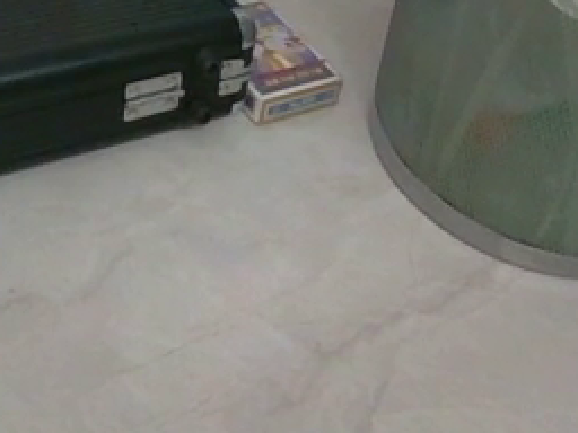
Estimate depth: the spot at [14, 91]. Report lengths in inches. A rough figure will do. Somewhere near 16 in.
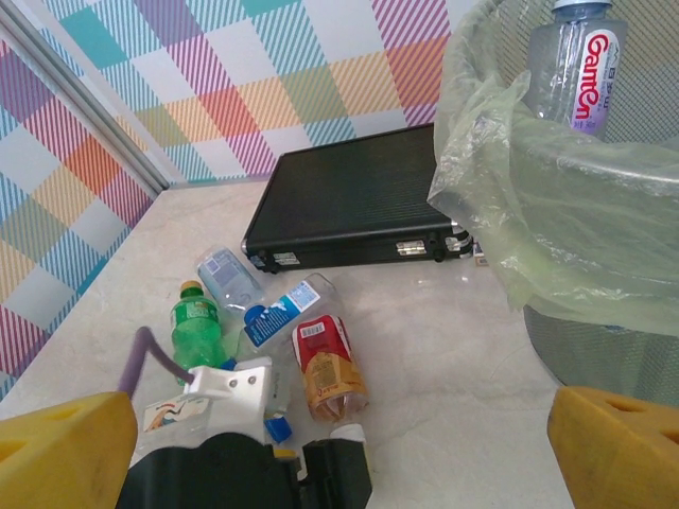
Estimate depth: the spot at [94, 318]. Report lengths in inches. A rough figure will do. Somewhere near 27 in.
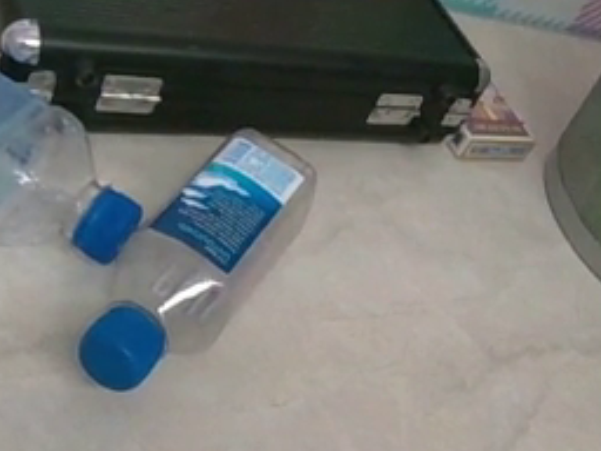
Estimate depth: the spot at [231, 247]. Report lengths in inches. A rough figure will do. Somewhere near 16 in.
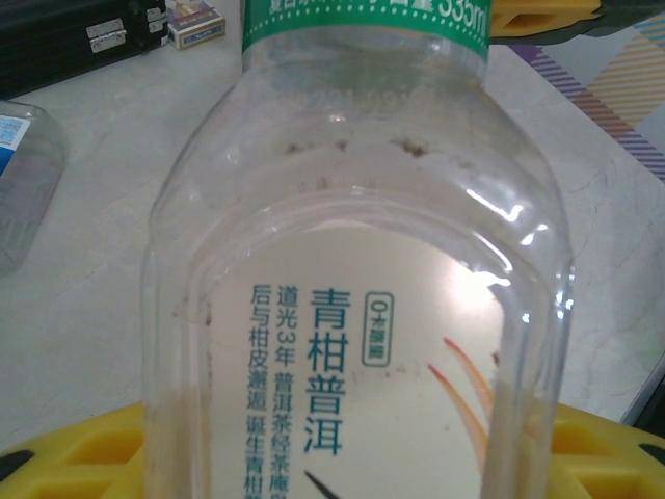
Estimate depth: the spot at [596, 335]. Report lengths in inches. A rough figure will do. Somewhere near 14 in.
